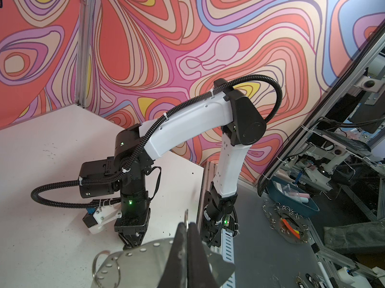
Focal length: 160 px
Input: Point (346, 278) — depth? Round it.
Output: It's about 64 cm away.
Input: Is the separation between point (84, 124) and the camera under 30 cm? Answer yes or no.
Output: No
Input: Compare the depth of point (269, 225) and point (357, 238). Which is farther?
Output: Point (357, 238) is further.
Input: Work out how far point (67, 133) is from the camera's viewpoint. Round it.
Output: About 61 cm.
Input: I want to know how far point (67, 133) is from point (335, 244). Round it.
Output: Estimated: 278 cm.
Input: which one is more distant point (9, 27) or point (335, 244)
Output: That's point (335, 244).
